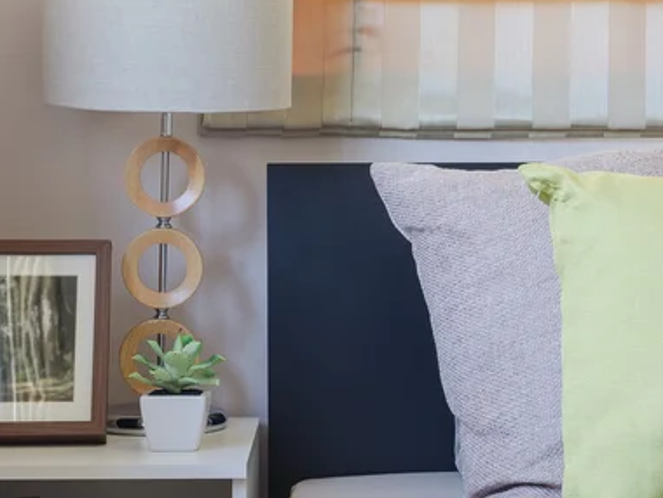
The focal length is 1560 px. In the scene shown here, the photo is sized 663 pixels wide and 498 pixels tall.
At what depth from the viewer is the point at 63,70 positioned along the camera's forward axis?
87.6 inches

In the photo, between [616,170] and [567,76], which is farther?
[567,76]

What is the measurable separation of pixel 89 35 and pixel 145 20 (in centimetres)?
9

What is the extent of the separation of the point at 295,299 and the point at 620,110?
1.98 feet

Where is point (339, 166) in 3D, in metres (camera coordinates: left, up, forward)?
(-0.01, 0.13, 2.43)

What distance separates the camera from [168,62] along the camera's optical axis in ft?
7.11

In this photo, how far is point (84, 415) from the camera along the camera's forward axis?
228 centimetres

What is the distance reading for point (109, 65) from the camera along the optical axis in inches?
85.7

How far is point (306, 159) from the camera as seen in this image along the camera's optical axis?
8.28 ft

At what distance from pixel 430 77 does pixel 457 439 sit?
646 millimetres

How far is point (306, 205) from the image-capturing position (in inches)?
95.8

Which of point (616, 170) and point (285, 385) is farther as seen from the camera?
point (285, 385)

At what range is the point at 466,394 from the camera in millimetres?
2023

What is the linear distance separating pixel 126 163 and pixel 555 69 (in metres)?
0.70

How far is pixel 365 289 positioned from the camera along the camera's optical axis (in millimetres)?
2430

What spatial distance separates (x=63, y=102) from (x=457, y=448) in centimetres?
75

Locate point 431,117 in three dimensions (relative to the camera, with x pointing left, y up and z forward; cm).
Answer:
(-16, 21, 249)

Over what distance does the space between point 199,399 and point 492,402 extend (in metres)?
0.44

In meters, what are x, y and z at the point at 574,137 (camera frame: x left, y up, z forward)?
(-0.39, 0.18, 2.52)

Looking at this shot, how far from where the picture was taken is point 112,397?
257 centimetres
